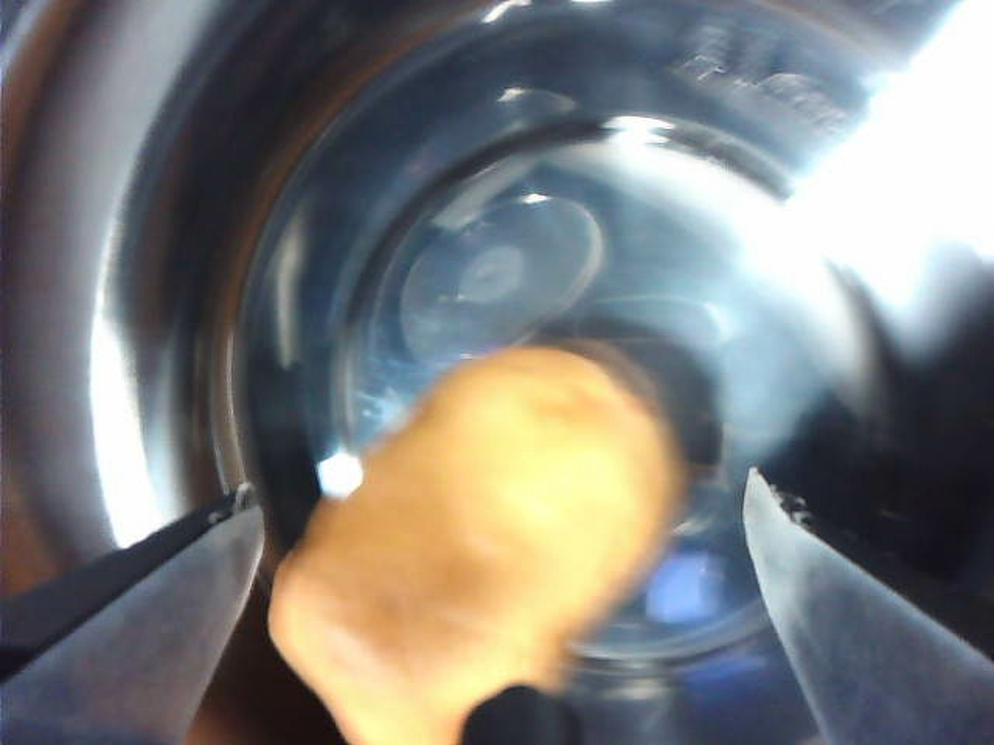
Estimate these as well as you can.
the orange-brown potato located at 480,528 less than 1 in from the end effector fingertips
Yes
